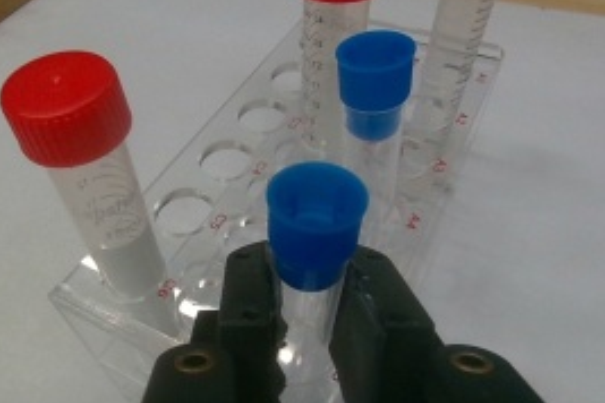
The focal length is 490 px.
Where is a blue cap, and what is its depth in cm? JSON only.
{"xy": [318, 198], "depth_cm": 7.1}
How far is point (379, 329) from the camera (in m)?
0.07
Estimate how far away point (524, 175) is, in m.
0.24
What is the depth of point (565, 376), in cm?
17.6
